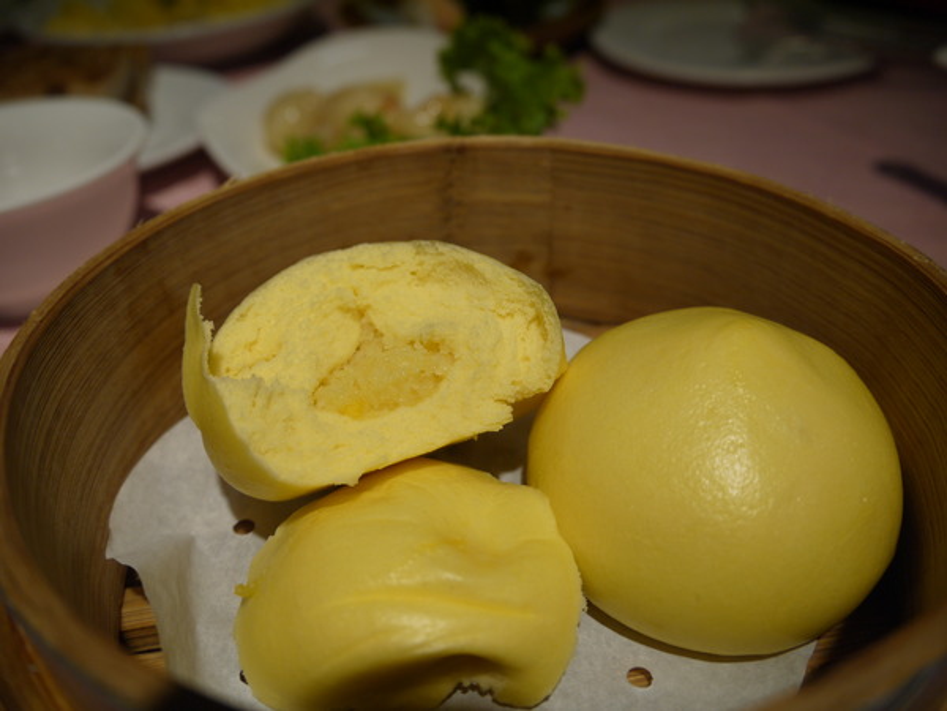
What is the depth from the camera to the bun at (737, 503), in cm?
14.3
